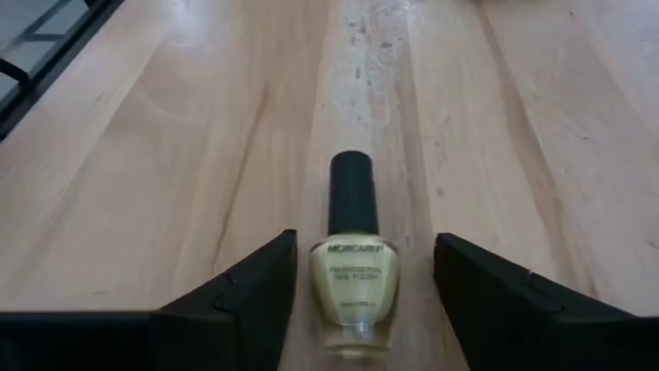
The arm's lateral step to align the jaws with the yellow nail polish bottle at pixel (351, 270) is 0.5 centimetres to the left.
